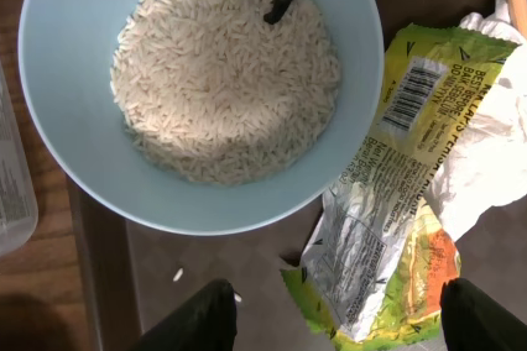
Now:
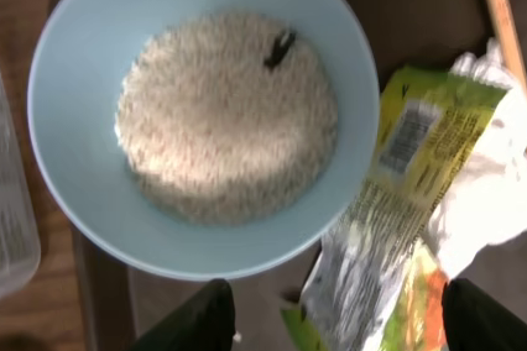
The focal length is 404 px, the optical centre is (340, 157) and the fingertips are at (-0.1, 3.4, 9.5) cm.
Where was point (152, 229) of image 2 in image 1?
[151, 186]
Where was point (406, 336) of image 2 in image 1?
[407, 297]
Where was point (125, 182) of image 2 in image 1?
[122, 140]
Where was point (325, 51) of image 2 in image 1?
[328, 6]
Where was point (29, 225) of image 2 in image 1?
[25, 183]
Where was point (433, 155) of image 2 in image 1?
[439, 111]
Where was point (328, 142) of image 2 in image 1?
[330, 101]
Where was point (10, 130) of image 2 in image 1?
[3, 87]
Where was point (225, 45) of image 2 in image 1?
out of view
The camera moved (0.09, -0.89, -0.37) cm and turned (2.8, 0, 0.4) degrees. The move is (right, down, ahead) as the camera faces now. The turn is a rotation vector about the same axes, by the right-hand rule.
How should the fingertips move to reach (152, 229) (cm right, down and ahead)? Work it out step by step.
Match in image 1: (151, 186)
Lens distortion: small
With the camera's turn undone = (151, 186) rotated by (-2.8, 0, -0.4) degrees = (150, 207)
Disparity in y = 207 - 229 = -22 px
Pixels from centre = 207 - 157 = 50 px
Depth = (focal length · move down - pixels from centre · move ahead) / disparity = (404 · (-0.89) - 50 · (-0.37)) / (-22) = (-359.56 - (-18.5)) / (-22) = -341.06 / (-22) = 15.5 cm
Right of the camera = (x - centre x) · depth / focal length = (152 - 340) · 15.5 / 404 = -7.2 cm
Down from the camera = (y - centre y) · depth / focal length = (229 - 157) · 15.5 / 404 = 2.8 cm
From the fingertips = (right, down, depth) - fingertips = (-7.2, 2.8, 15.5) - (-0.1, 3.4, 9.5) = (-7.1, -0.6, 6.0) cm
Would the fingertips close on that exact spot? no
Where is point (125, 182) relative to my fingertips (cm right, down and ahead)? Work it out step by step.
Match in image 1: (122, 140)
Lens distortion: small
With the camera's turn undone = (122, 140) rotated by (-2.8, 0, -0.4) degrees = (122, 161)
Disparity in y = 161 - 182 = -21 px
Pixels from centre = 161 - 157 = 4 px
Depth = (focal length · move down - pixels from centre · move ahead) / disparity = (404 · (-0.89) - 4 · (-0.37)) / (-21) = (-359.56 - (-1.48)) / (-21) = -358.08 / (-21) = 17.1 cm
Right of the camera = (x - centre x) · depth / focal length = (125 - 340) · 17.1 / 404 = -9.1 cm
Down from the camera = (y - centre y) · depth / focal length = (182 - 157) · 17.1 / 404 = 1.1 cm
From the fingertips = (right, down, depth) - fingertips = (-9.1, 1.1, 17.1) - (-0.1, 3.4, 9.5) = (-9.0, -2.3, 7.6) cm
Would the fingertips close on that exact spot? no
